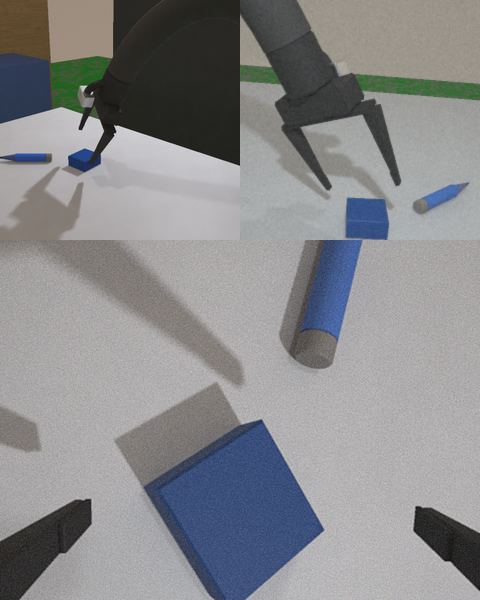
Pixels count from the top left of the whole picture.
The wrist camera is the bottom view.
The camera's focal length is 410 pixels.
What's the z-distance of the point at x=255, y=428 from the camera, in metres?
About 0.159 m

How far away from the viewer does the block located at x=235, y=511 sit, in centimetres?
About 15.1 cm

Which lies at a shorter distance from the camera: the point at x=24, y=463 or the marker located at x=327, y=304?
The point at x=24, y=463

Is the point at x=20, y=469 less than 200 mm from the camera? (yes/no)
Yes

